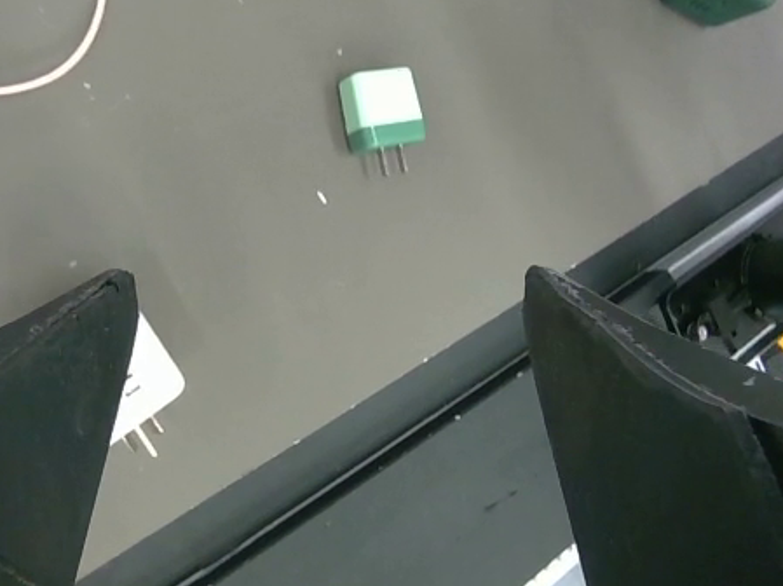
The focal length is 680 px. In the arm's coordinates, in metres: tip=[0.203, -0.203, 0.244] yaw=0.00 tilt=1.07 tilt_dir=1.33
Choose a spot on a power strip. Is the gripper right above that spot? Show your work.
Power strip: at (157, 382)
Going straight down, the gripper lands at: (161, 292)
Gap right in the picture: about -0.009 m
Gap up in the picture: about -0.040 m
Picture right, in the arm's axes = (cos(yaw), sin(yaw)) = (cos(0.00), sin(0.00)) = (1.000, 0.000)
Picture up, in the arm's axes = (-sin(yaw), cos(yaw)) = (0.000, 1.000)
Move = gap right * picture right + gap up * picture up = -0.009 * (1.000, 0.000) + (-0.040) * (0.000, 1.000) = (-0.009, -0.040) m
New position = tip + move = (0.203, -0.203) + (-0.009, -0.040) = (0.194, -0.243) m
Length of the move = sqrt((-0.009)^2 + (-0.040)^2) = 0.041 m
Lined up (within 0.02 m)? 0.041 >= 0.02, so no
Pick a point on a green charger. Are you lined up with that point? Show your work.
Green charger: at (381, 109)
Going straight down, the gripper lands at: (161, 292)
Gap right in the picture: about 0.117 m
Gap up in the picture: about 0.105 m
Picture right, in the arm's axes = (cos(yaw), sin(yaw)) = (cos(0.00), sin(0.00)) = (1.000, 0.000)
Picture up, in the arm's axes = (-sin(yaw), cos(yaw)) = (0.000, 1.000)
Move = gap right * picture right + gap up * picture up = 0.117 * (1.000, 0.000) + 0.105 * (0.000, 1.000) = (0.117, 0.105) m
New position = tip + move = (0.203, -0.203) + (0.117, 0.105) = (0.320, -0.098) m
Length of the move = sqrt(0.117^2 + 0.105^2) = 0.157 m
Lined up (within 0.02 m)? 0.157 >= 0.02, so no
